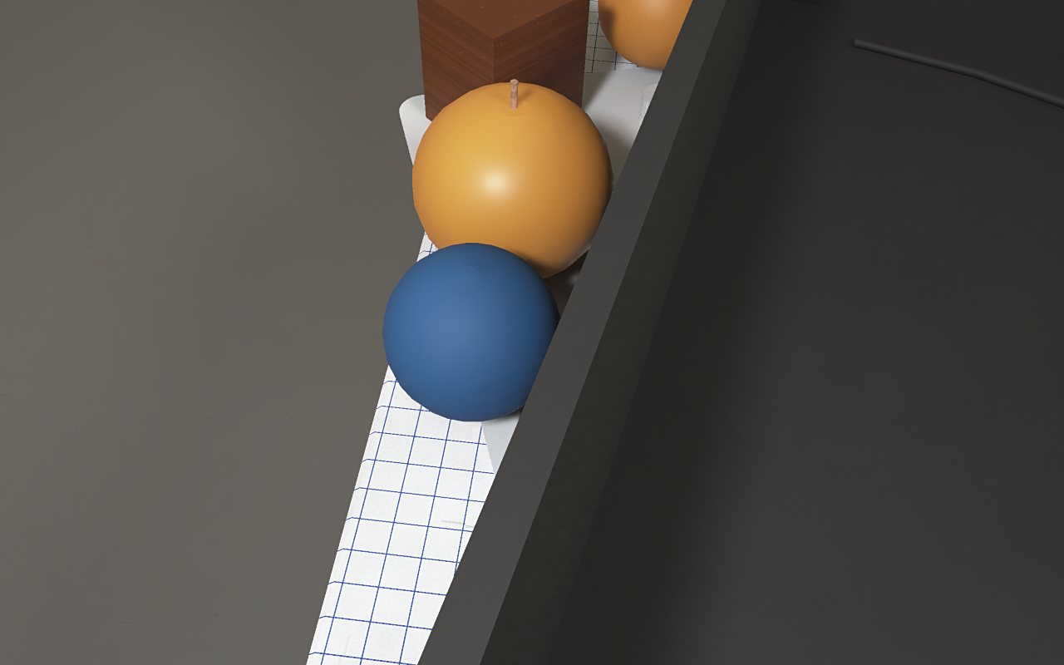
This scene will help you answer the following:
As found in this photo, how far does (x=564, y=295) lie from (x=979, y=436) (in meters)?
0.151

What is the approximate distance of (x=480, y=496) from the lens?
30.0 cm

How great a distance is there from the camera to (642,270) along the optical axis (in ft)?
0.776

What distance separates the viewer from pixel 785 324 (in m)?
0.346

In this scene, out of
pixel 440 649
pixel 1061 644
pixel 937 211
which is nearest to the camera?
pixel 440 649

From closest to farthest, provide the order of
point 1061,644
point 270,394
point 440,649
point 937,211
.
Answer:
point 440,649, point 1061,644, point 937,211, point 270,394

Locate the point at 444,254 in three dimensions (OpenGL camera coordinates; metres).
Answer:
(-0.027, 0.024, -0.291)

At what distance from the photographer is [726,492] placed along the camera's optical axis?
300mm

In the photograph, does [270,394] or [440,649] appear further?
[270,394]

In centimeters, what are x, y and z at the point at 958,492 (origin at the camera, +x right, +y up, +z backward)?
(13.6, -5.1, -30.2)

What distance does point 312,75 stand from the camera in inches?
71.70

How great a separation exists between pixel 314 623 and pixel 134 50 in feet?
4.199

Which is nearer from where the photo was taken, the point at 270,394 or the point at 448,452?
the point at 448,452

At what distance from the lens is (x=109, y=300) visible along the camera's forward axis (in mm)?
1434

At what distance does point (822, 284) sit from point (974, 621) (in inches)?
5.29

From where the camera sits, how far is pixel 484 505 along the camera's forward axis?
0.530 feet

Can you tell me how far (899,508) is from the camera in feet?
0.976

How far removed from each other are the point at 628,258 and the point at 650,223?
26 mm

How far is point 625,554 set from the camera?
285 mm

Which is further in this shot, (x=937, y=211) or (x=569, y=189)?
(x=937, y=211)

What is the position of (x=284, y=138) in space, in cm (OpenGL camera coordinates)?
(-44.3, 34.8, -169.5)

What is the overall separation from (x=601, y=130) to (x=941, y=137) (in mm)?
151
